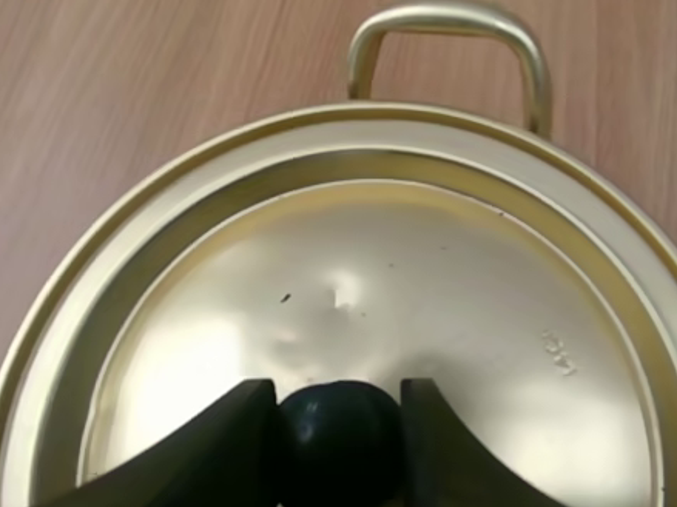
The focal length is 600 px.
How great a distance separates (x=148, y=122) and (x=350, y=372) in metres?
0.17

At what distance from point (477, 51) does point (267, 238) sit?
0.14 metres

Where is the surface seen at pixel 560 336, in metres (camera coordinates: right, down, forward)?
(0.049, 0.019, 0.129)

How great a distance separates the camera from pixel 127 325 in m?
0.15

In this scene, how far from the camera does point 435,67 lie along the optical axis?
237 millimetres

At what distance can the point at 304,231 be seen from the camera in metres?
0.15

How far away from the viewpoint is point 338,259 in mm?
144

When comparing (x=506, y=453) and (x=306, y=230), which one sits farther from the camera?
(x=306, y=230)

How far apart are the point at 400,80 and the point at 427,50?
0.058ft

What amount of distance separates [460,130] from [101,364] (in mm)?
103

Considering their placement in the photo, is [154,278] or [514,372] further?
[154,278]

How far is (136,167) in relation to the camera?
0.843ft

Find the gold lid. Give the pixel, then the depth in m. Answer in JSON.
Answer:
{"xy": [440, 268], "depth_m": 0.139}

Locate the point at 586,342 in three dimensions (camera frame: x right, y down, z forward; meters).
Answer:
(0.055, 0.020, 0.127)

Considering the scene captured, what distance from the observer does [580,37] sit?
22.6cm

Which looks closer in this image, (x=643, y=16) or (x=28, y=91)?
(x=643, y=16)

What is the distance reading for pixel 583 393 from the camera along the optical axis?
0.12m

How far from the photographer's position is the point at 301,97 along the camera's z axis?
248 millimetres
